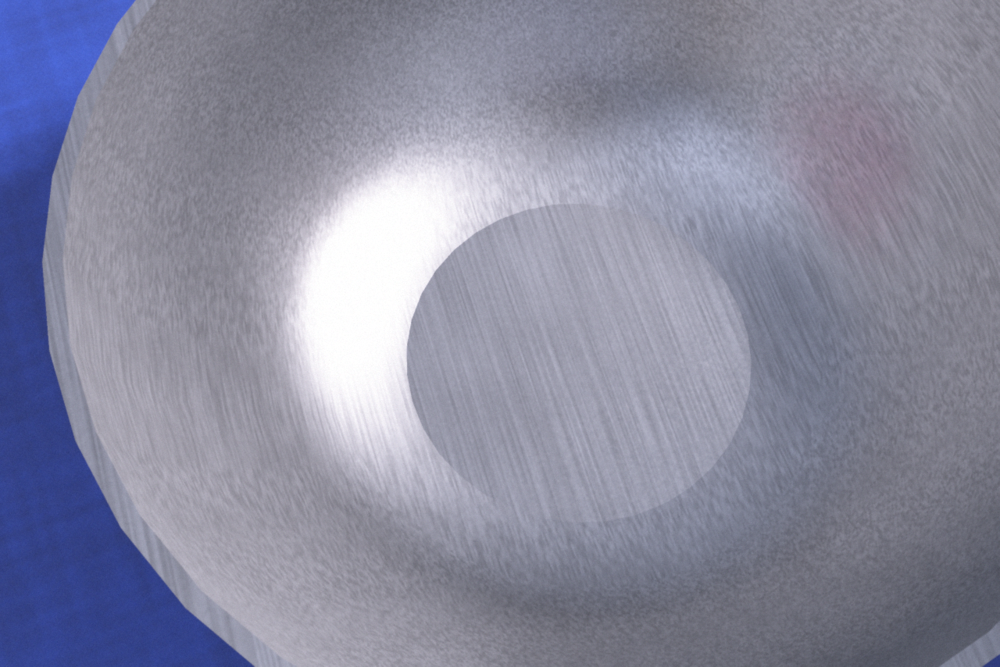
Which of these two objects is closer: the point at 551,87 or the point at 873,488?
the point at 873,488

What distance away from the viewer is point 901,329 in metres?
0.239

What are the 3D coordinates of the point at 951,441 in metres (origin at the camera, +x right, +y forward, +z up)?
(0.078, 0.220, -0.019)

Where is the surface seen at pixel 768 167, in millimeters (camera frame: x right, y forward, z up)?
(54, 258, 34)

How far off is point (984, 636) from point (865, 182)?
0.105m

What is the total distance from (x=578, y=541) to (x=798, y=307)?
0.065m

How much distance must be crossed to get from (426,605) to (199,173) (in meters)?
0.087

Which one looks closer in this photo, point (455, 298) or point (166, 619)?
point (166, 619)

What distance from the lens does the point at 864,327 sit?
0.244 metres

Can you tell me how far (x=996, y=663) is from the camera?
0.761ft

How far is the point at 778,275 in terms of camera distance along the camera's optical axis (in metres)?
0.256

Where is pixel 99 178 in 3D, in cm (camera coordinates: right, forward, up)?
(-6.4, 20.5, 2.5)

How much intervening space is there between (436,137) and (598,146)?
0.112 ft

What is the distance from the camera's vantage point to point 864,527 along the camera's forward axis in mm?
221

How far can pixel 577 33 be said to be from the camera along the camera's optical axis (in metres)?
0.260

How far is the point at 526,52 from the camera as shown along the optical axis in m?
0.261

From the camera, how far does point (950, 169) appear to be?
0.234 metres

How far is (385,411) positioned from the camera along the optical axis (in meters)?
0.245

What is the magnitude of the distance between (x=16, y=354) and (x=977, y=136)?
0.188m

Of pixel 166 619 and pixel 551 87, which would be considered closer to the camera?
pixel 166 619

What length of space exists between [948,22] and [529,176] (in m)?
0.086
